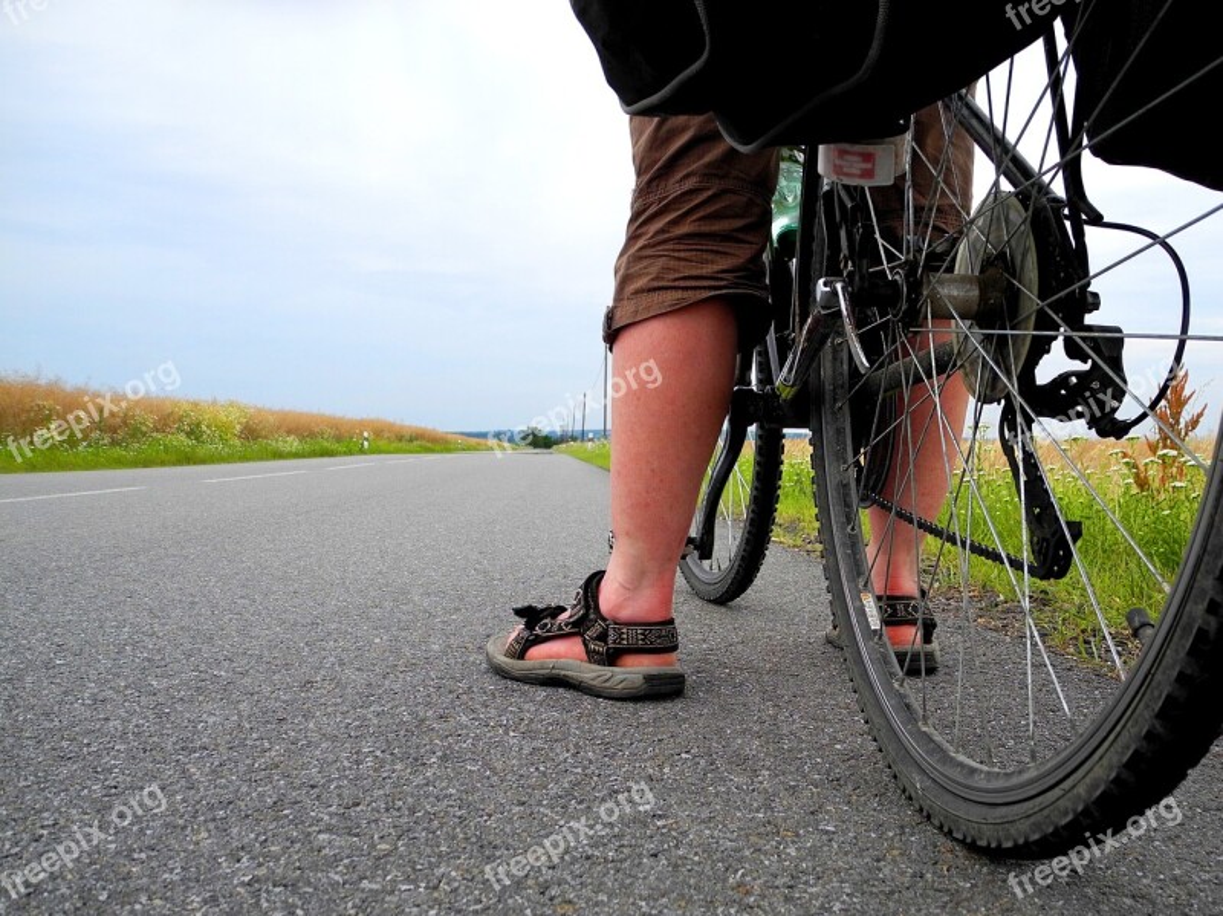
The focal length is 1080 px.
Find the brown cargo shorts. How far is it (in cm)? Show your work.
Position in the image: (731, 216)
Endpoints: (621, 250), (969, 155)
Apparent size = sqrt((969 - 621)**2 + (250 - 155)**2) = 361 px
True size ~ 45.2 cm
Distance = focal length * true size / apparent size = 1080 * 45.2 / 361 = 135.2 cm
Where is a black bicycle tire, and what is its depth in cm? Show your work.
Position in the image: (752, 519)
Endpoints: (719, 601), (762, 347)
Apparent size = sqrt((762 - 719)**2 + (601 - 347)**2) = 258 px
True size ~ 42.0 cm
Distance = focal length * true size / apparent size = 1080 * 42.0 / 258 = 175.8 cm
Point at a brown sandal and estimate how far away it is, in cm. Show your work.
Position in the image: (595, 649)
Endpoints: (489, 639), (682, 672)
Apparent size = sqrt((682 - 489)**2 + (672 - 639)**2) = 196 px
True size ~ 25.8 cm
Distance = focal length * true size / apparent size = 1080 * 25.8 / 196 = 142.2 cm
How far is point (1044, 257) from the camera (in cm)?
107.4
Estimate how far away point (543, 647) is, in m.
1.464
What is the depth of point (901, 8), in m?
0.868
